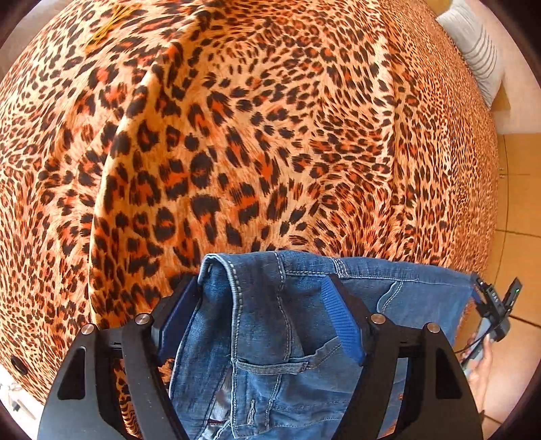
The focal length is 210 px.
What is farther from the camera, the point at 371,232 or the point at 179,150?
the point at 371,232

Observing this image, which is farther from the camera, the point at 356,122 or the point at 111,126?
the point at 356,122

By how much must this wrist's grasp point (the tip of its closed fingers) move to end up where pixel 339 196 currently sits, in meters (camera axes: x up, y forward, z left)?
(0.054, 0.011, -0.056)

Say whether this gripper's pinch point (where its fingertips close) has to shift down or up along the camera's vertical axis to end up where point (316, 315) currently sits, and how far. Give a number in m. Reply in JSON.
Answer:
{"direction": "down", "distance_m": 0.027}

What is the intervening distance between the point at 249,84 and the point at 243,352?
167 millimetres

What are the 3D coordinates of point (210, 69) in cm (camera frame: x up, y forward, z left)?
(9.7, 10.3, 3.2)

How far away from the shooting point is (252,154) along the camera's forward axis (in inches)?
4.67

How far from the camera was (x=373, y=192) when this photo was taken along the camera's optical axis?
15.1 centimetres

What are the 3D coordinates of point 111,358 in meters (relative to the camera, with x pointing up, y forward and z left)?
(-0.054, 0.053, 0.060)

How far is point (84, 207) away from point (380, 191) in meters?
0.213

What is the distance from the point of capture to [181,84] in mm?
98

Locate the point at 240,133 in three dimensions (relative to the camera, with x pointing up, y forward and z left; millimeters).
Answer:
(53, 115, 13)

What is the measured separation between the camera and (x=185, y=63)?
0.094 metres

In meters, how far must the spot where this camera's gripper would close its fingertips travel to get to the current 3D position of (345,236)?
0.068

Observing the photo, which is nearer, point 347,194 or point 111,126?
point 111,126

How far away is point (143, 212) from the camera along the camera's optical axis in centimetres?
9.9

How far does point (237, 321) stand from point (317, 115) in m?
0.141

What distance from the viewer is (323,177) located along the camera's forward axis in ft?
0.445

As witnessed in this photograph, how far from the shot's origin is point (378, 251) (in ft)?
0.515

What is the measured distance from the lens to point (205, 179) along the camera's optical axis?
4.37 inches

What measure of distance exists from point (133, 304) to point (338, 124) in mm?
184

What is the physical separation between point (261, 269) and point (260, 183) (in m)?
0.050

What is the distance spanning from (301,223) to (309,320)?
65 millimetres

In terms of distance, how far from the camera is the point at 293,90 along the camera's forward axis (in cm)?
12.2

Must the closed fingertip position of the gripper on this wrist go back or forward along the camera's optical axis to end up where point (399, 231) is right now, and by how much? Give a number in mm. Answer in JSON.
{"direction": "forward", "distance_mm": 35}
